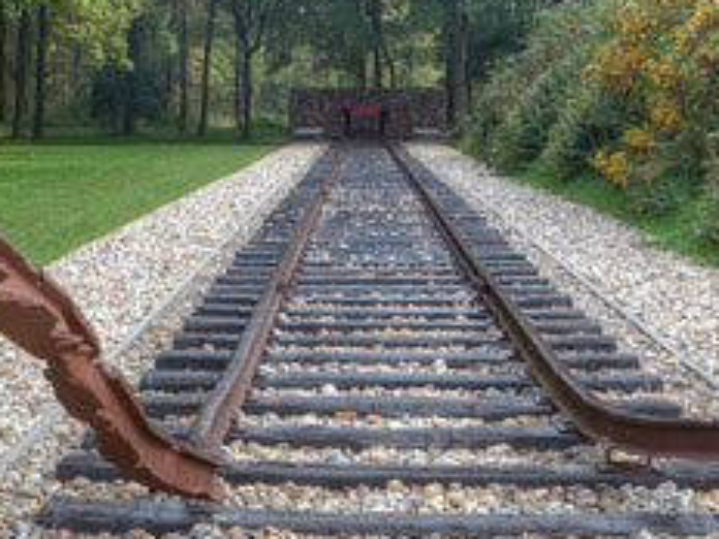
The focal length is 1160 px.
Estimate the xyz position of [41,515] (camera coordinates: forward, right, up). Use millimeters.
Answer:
(4111, -1048, -828)

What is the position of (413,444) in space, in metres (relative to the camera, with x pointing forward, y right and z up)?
(4.83, 0.23, -0.73)

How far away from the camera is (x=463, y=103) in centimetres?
5194

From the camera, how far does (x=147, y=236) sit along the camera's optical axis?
43.5 feet

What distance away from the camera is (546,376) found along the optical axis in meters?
5.56

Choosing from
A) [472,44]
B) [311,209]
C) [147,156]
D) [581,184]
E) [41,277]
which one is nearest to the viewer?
[41,277]

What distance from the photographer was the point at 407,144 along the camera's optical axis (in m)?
46.2

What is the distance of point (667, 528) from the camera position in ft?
12.6

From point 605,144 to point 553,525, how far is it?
1614cm

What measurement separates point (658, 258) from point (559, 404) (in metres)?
6.77

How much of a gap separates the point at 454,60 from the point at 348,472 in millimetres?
51044

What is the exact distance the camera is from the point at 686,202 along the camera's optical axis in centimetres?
1432

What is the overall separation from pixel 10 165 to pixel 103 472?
25257 millimetres

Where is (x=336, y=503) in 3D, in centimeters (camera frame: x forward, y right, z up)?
(422, -7, -84)

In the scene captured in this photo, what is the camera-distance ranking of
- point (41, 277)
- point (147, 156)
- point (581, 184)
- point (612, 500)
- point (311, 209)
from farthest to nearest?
1. point (147, 156)
2. point (581, 184)
3. point (311, 209)
4. point (612, 500)
5. point (41, 277)

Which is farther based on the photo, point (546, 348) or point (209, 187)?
point (209, 187)

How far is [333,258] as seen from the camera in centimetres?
1079

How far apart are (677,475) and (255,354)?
251 cm

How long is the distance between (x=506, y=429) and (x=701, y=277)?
5.93 meters

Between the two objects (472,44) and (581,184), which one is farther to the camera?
(472,44)

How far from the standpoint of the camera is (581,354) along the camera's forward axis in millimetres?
6337

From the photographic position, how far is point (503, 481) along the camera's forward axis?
4347 mm
